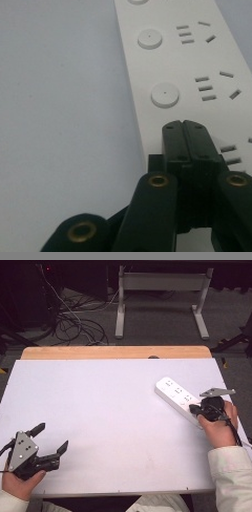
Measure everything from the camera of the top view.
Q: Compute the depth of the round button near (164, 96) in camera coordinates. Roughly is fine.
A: 5 inches
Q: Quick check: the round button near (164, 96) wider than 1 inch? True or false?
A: False
